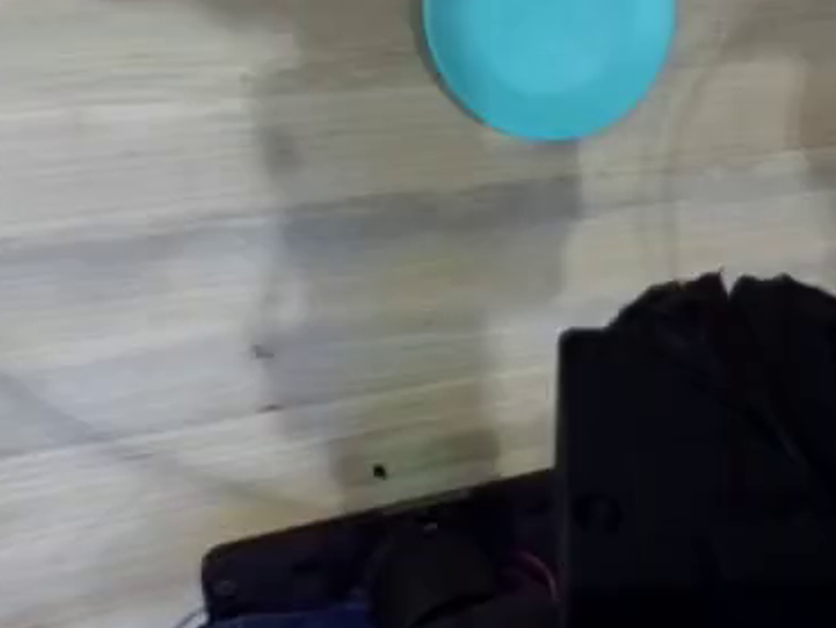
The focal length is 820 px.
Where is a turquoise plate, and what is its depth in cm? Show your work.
Location: (547, 3)
Endpoints: (420, 1), (674, 1)
Apparent size = 674 - 420 = 254 px
Real size ~ 11.5 cm
Distance from the camera = focal length * real size / apparent size = 820 * 11.5 / 254 = 37.1 cm
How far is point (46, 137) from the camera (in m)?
0.311
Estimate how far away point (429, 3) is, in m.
0.338
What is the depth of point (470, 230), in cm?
37.5
